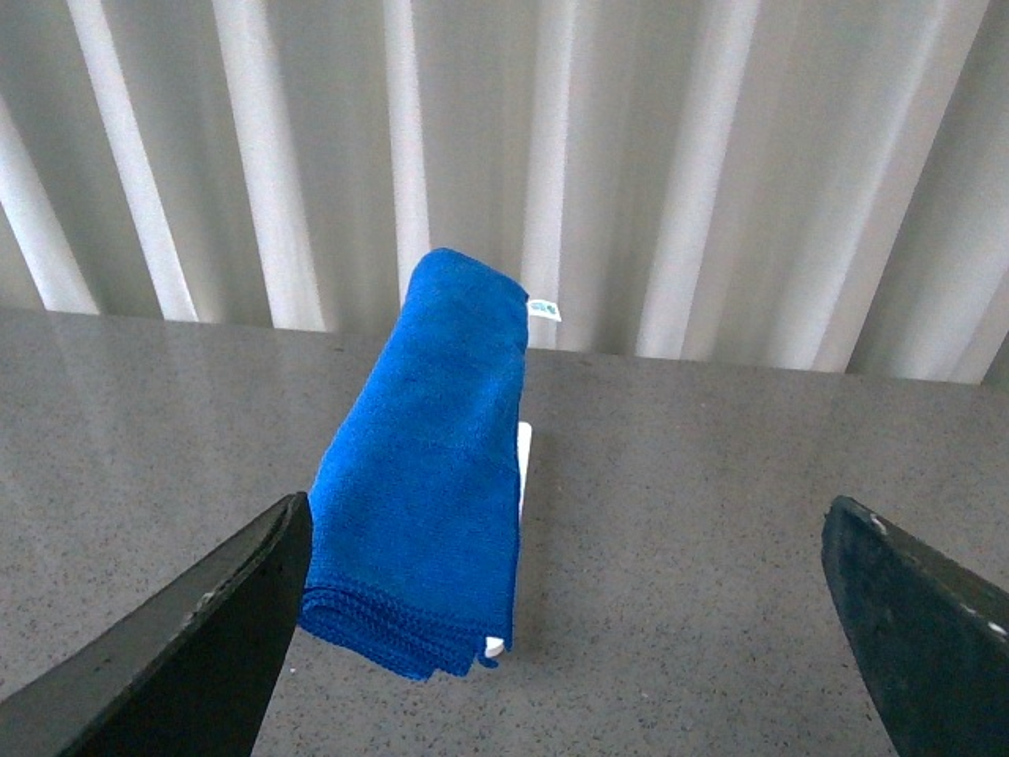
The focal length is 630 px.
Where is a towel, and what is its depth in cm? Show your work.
Location: (428, 458)
Opposite edges: (327, 450), (525, 478)
Apparent size = sqrt((525 - 327)^2 + (478 - 450)^2) = 200 px
Physical size: about 10.0 cm
Depth = focal length * physical size / apparent size = 630 * 10.0 / 200 = 31.5 cm
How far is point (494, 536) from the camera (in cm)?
30.1
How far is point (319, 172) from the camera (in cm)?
65.8
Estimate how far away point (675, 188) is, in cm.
62.6
